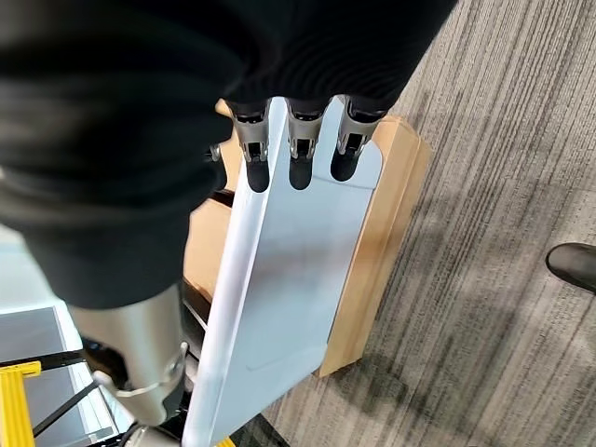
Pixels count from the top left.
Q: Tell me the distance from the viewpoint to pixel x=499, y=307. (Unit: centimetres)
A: Estimated at 49.6 cm.
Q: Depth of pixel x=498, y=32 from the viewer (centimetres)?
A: Pixel x=498, y=32 sits about 47.8 cm away.
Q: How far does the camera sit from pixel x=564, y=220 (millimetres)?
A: The depth is 446 mm.
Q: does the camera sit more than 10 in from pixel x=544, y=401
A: yes
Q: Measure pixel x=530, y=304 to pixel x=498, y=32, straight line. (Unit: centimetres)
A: Roughly 44.8 cm in a straight line.
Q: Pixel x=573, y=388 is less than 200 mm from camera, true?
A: no
